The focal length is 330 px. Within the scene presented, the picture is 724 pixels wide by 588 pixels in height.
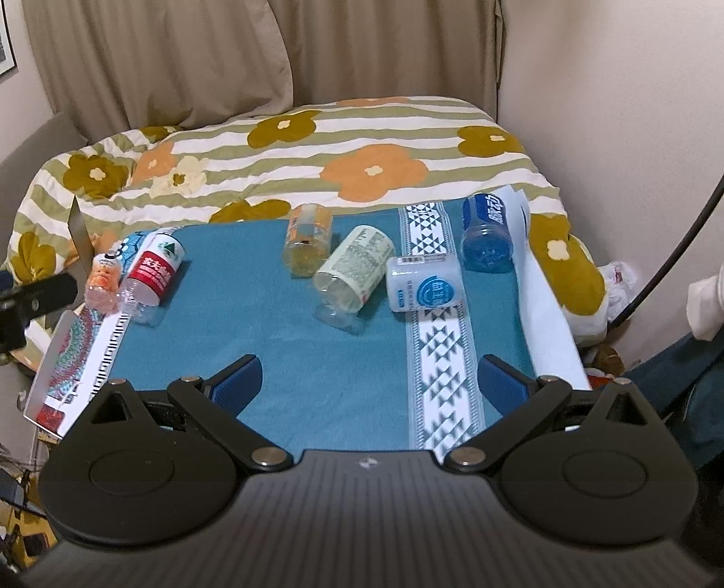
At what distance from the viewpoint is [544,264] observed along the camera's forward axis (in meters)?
0.528

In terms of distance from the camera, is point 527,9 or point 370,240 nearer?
point 370,240

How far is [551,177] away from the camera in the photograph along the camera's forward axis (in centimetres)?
98.3

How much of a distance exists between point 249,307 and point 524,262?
328mm

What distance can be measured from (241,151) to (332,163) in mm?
371

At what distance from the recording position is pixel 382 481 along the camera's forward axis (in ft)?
0.164

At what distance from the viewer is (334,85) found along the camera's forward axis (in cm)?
130.9

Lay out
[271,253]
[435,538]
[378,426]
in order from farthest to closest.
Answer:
[271,253], [378,426], [435,538]

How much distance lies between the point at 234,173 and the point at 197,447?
1.069 metres

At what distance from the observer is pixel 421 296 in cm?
33.7

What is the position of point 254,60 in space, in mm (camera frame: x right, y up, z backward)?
(-458, 888, -1115)

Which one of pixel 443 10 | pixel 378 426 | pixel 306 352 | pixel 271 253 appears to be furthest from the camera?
pixel 443 10

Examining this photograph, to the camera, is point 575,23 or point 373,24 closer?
point 575,23

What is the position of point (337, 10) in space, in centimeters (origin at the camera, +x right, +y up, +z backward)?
(-12.0, 108.1, -104.6)

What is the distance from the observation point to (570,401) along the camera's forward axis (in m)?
0.077

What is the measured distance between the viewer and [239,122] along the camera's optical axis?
3.877ft

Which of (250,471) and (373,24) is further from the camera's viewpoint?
(373,24)

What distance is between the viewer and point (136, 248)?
1.642 ft

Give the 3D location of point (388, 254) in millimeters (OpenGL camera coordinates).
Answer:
(25, 27, -380)

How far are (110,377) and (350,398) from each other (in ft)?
1.061

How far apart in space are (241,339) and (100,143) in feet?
4.837

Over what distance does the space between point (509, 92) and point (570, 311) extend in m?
1.054

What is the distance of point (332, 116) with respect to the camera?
1102 millimetres
